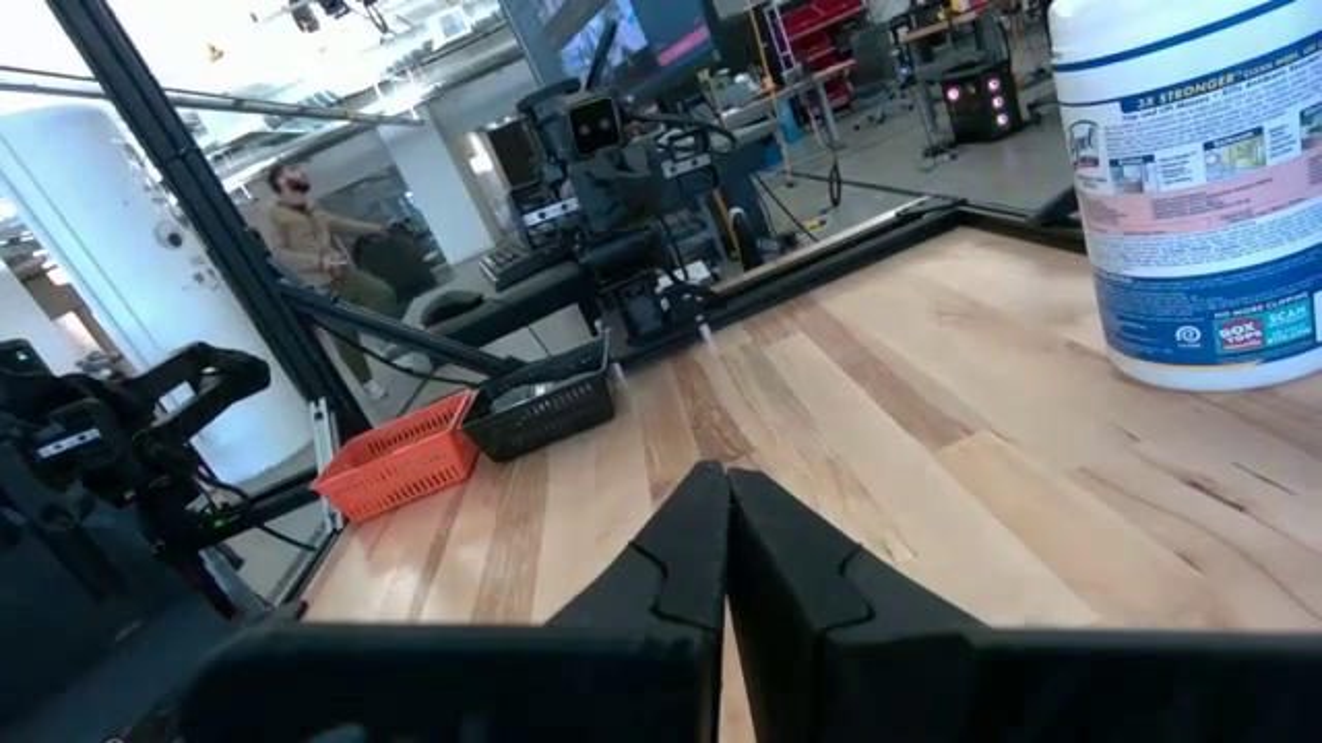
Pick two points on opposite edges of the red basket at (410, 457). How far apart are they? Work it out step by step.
Physical span ~ 14.7 cm
Edge pixels: (323, 495), (464, 435)
Apparent span = sqrt((464 - 323)**2 + (495 - 435)**2) = 153 px
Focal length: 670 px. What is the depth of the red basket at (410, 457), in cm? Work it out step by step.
Distance = focal length * physical span / apparent span = 670 * 14.7 / 153 = 64.4 cm
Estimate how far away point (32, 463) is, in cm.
65.7
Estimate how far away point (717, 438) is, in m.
0.527
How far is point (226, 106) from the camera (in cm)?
406.2
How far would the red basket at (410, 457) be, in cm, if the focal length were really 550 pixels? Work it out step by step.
Distance = focal length * physical span / apparent span = 550 * 14.7 / 153 = 52.8 cm
